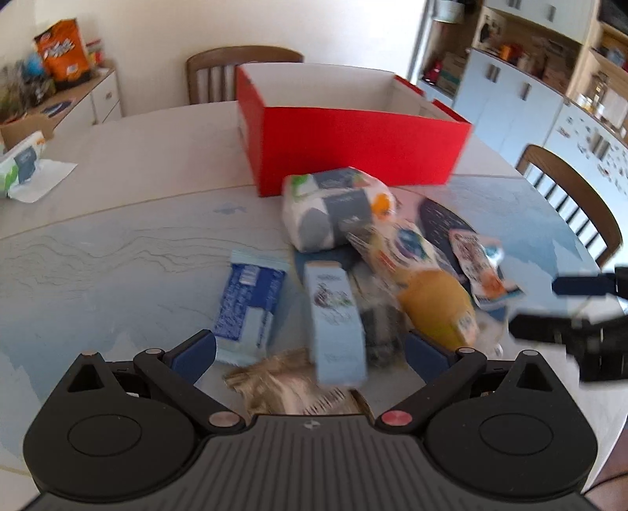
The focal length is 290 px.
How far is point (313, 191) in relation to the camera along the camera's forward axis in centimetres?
27.8

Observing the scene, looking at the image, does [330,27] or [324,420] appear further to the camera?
[330,27]

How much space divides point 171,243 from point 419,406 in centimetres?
27.3

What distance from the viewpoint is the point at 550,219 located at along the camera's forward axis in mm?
437

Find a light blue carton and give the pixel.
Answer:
(334,326)

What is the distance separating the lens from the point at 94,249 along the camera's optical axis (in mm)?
251

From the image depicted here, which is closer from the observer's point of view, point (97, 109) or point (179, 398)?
point (179, 398)

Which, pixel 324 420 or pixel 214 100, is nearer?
pixel 324 420

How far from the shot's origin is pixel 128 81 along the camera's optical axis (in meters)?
0.831

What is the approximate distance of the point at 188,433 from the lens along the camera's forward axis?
0.170 ft

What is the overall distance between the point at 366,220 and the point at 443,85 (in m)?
2.857

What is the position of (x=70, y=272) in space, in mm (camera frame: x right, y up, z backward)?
(-249, -11, -228)

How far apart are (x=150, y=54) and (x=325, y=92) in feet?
2.884

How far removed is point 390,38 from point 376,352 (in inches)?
55.17

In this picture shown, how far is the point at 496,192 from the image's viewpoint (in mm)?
447

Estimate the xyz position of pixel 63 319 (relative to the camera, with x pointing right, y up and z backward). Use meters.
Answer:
(-0.231, -0.054, -0.196)

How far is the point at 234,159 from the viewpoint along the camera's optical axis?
0.382 metres

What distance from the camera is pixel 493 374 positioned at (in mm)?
79
